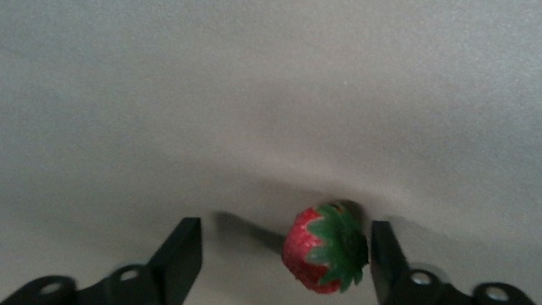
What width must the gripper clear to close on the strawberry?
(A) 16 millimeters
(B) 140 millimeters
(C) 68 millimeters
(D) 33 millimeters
D
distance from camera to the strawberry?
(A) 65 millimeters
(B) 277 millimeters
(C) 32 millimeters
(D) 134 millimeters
D
